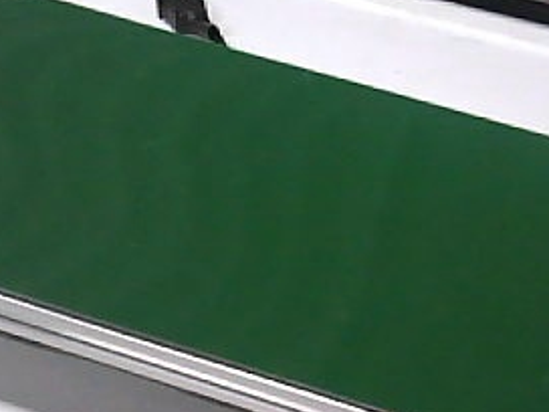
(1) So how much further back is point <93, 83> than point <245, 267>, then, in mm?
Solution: 61 mm
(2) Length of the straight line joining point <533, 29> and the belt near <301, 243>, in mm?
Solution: 273 mm
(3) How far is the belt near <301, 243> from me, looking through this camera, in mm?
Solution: 350 mm
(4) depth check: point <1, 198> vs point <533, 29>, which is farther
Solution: point <533, 29>
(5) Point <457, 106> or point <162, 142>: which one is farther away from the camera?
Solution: point <457, 106>
